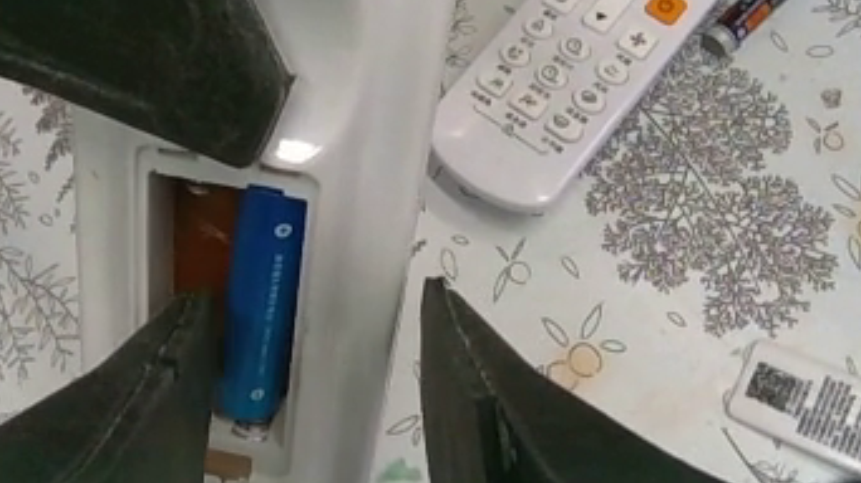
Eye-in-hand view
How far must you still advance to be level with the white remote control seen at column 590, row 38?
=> 140mm
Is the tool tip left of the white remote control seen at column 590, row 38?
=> yep
